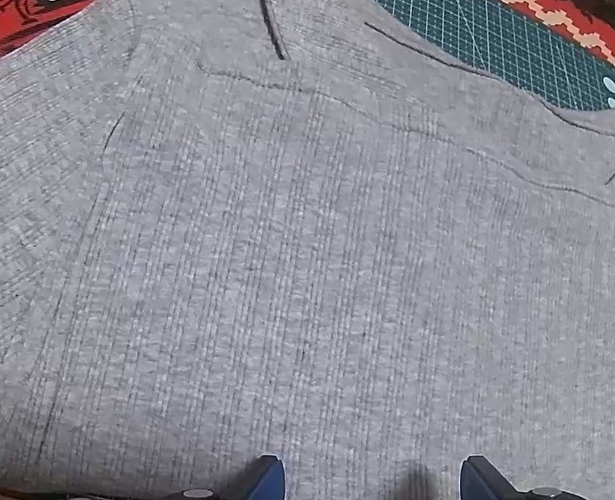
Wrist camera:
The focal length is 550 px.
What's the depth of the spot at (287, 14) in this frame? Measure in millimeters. That's 233 millimeters.
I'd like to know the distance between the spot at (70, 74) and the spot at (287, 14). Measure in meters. ~0.098 meters
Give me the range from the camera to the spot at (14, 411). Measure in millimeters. 147 millimeters, roughly.
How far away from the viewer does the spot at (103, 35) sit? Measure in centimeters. About 20.6 centimeters.
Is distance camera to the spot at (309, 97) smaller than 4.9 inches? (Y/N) N
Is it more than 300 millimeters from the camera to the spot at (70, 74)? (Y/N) N
